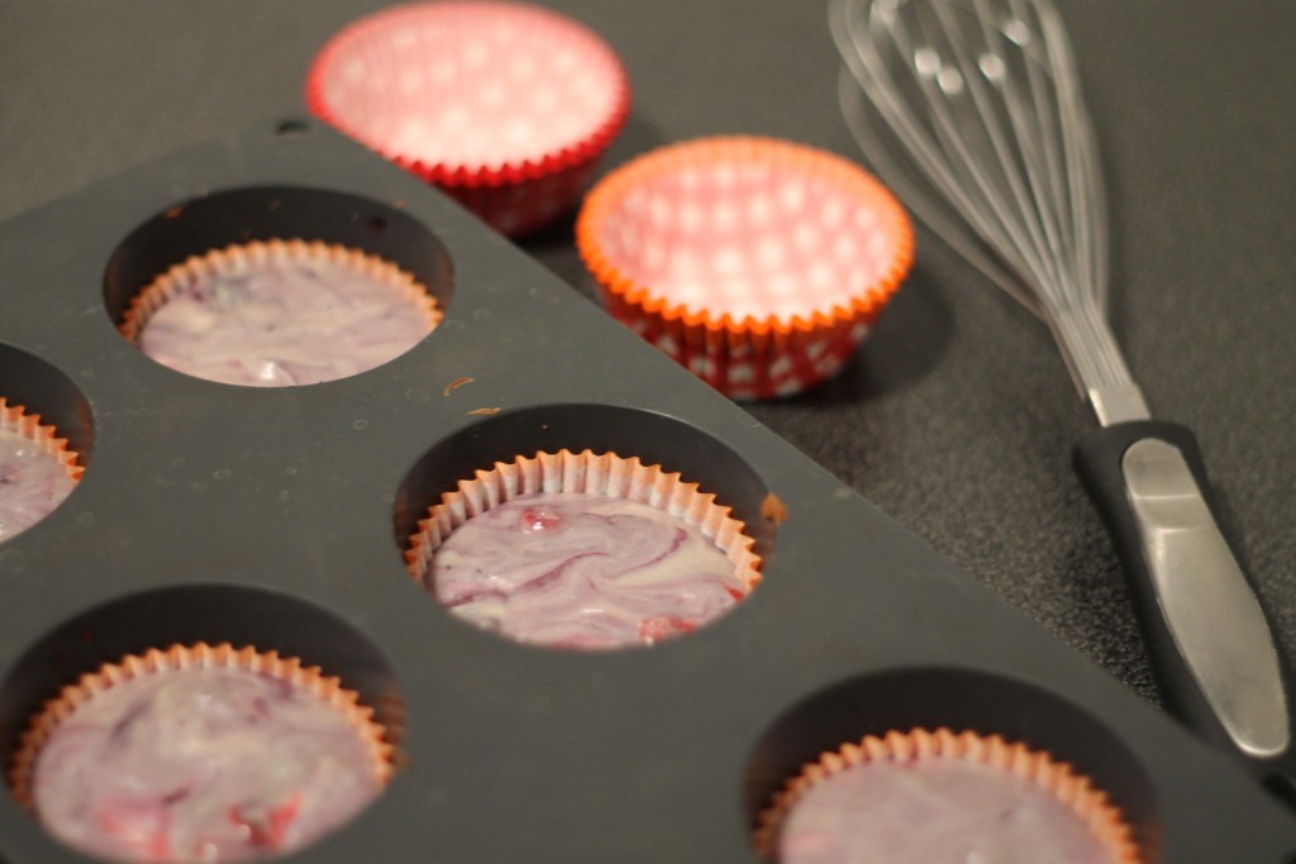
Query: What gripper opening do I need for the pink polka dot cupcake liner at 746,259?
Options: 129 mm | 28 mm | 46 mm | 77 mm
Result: 77 mm
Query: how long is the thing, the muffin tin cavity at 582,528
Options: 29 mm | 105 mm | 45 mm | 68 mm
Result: 68 mm
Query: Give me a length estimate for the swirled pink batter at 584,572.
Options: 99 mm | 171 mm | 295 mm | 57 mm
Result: 57 mm
